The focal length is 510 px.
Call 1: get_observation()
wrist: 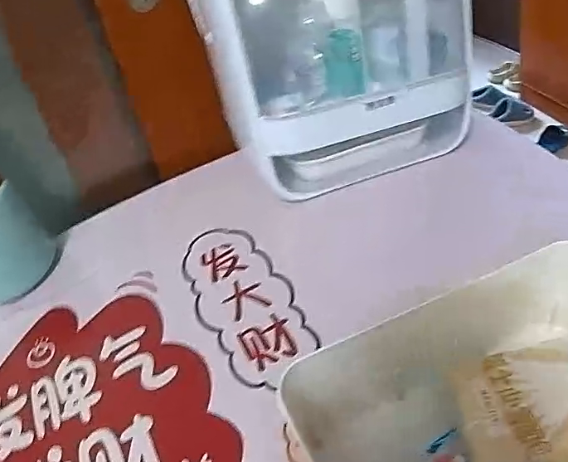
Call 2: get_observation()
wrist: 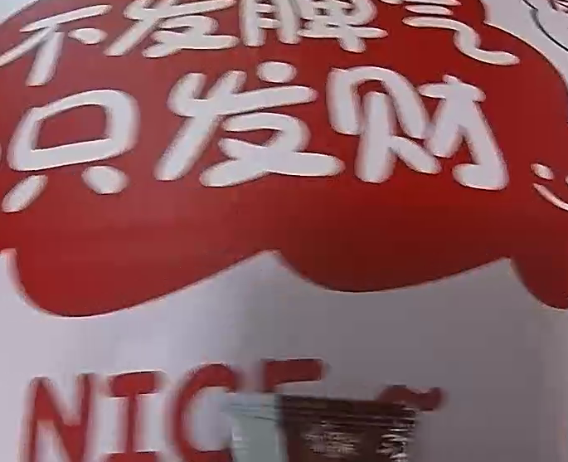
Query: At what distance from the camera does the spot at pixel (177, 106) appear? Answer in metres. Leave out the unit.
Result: 0.215
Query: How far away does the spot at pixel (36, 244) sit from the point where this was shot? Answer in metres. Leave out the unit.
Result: 0.172
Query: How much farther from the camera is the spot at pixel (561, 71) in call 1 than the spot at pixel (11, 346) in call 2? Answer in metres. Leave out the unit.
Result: 1.697
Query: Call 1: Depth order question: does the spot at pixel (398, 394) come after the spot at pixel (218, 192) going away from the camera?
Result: no
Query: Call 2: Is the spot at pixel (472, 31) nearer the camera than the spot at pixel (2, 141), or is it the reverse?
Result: spot at pixel (2, 141)
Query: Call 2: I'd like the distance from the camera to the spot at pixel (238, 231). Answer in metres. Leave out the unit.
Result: 0.174
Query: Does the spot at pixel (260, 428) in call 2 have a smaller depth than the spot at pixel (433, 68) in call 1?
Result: yes
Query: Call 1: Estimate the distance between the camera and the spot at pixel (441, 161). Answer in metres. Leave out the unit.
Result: 0.580
